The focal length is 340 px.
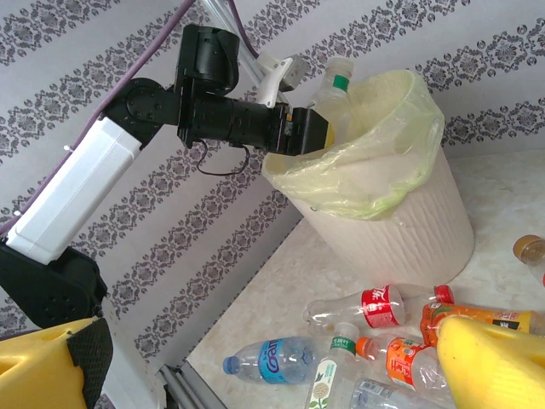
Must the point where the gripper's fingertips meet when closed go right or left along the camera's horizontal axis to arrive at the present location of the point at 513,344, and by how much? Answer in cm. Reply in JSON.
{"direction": "right", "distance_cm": 5.2}

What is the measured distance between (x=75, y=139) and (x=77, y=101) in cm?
8.2

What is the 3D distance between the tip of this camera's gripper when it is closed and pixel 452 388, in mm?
49

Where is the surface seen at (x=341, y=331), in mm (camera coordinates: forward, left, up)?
(534, -109, -196)

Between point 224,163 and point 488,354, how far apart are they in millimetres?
877

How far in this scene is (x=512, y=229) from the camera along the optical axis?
53.4cm

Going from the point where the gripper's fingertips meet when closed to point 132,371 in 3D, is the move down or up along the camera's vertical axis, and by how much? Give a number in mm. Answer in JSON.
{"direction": "down", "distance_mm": 188}

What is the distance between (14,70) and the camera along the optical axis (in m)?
0.660

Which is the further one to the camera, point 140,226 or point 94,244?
point 140,226

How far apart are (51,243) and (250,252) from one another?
2.072ft

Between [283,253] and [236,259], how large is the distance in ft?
0.454

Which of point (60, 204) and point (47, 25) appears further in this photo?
point (47, 25)

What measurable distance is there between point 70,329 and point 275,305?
0.700 metres

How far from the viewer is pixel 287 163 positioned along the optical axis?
60.3 cm

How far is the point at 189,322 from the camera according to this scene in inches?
34.31

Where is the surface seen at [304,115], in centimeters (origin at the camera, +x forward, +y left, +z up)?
(43.1, -4.1, 11.9)

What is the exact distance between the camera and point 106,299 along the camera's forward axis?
456 millimetres

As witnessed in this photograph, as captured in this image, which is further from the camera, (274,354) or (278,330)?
(278,330)

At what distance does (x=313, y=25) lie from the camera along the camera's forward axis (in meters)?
0.757

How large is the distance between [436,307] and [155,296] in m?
0.640

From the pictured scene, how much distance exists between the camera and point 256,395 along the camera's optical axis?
589 millimetres

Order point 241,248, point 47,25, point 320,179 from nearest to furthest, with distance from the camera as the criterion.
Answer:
point 320,179, point 47,25, point 241,248

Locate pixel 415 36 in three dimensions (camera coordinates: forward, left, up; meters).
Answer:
(0.631, -0.272, 0.327)

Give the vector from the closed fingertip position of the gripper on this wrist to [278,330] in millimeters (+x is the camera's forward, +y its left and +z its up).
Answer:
(592, -10, -215)

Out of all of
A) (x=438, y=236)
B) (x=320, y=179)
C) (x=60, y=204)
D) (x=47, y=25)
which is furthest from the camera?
(x=47, y=25)

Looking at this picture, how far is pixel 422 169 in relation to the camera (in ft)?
1.370

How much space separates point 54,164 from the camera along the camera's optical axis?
0.701 metres
